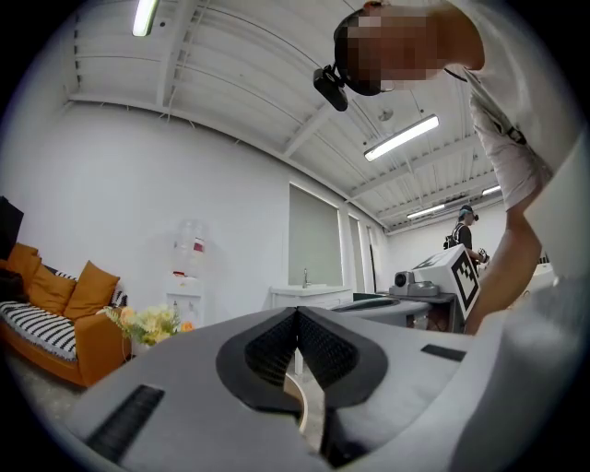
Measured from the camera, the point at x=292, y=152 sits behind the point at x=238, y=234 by 0.46 metres.
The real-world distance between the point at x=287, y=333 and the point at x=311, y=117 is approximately 2.29 metres.
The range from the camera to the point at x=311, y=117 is 1.59 metres.
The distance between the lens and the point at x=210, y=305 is 1.13 metres.
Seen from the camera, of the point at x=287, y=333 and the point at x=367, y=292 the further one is the point at x=367, y=292.
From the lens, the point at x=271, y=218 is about 1.85 metres away.
